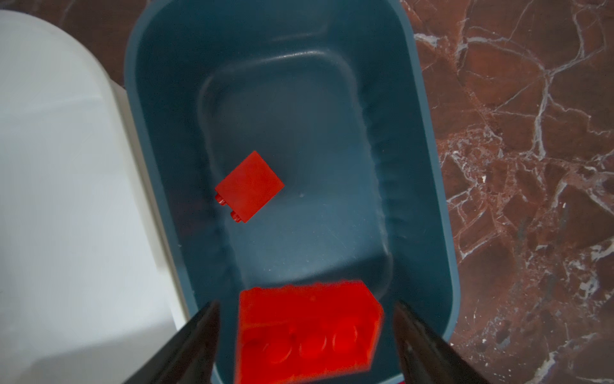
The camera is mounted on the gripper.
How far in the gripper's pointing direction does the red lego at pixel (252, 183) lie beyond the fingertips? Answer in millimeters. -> ~77 mm
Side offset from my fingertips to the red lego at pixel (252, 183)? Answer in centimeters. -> 3.6 cm to the left
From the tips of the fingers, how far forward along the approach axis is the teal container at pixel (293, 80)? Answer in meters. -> ~0.141 m
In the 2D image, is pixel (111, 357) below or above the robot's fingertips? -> below
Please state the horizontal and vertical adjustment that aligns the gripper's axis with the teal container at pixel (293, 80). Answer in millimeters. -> 8 mm to the left, then 84 mm up
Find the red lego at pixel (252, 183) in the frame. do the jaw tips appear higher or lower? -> lower
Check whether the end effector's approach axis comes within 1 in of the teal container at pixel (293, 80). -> no
